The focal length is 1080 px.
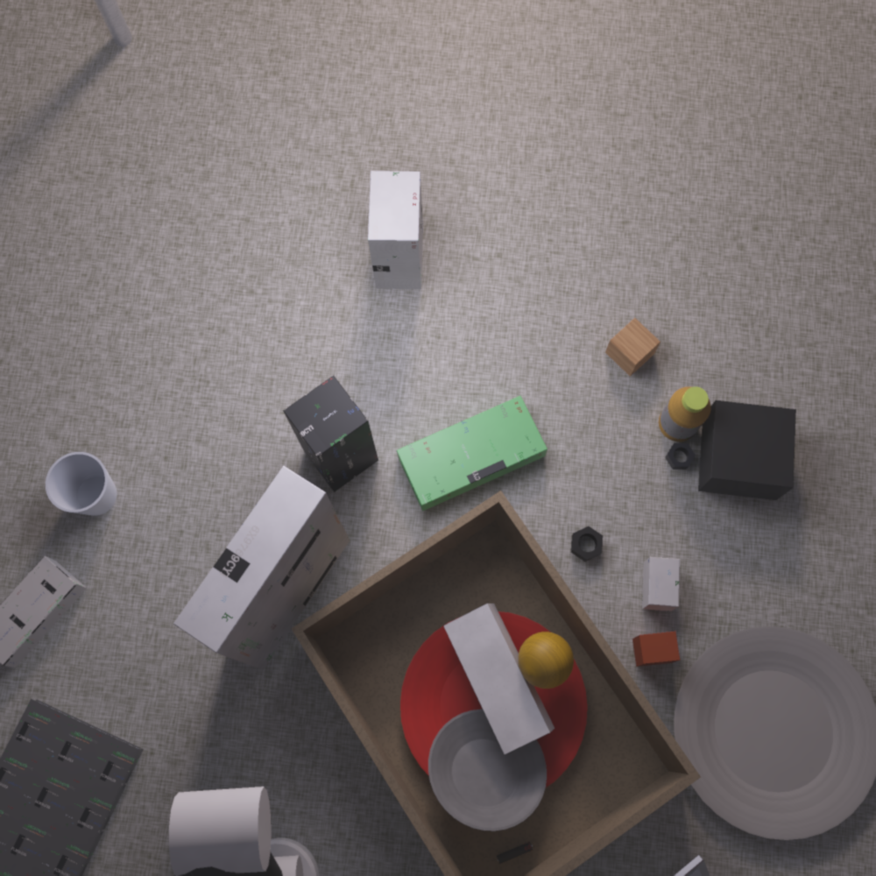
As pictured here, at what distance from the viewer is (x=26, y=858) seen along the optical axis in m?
1.30

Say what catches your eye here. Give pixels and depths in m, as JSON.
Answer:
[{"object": "bottle", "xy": [684, 413], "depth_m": 1.370}, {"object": "block", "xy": [655, 648], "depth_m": 1.328}]

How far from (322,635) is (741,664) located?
533 millimetres

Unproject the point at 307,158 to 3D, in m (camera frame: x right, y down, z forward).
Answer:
(-0.191, -0.406, 1.574)

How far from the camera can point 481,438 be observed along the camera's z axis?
55.88 inches

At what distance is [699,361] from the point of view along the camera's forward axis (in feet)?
4.87

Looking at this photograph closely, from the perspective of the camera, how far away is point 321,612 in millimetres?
1280

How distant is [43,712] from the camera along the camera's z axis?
1350 mm

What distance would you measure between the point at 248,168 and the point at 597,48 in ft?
1.81

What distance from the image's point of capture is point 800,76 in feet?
5.25

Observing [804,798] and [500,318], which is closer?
[804,798]

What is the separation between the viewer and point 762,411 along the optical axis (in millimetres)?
1386

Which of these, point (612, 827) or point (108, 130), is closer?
point (612, 827)

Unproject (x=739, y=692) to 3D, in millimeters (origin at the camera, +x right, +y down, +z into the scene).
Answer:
(380, 321, 1362)

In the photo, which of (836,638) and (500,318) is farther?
(500,318)

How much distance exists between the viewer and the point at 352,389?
1479mm

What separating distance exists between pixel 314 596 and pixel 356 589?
0.448ft

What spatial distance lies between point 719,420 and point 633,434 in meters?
0.12
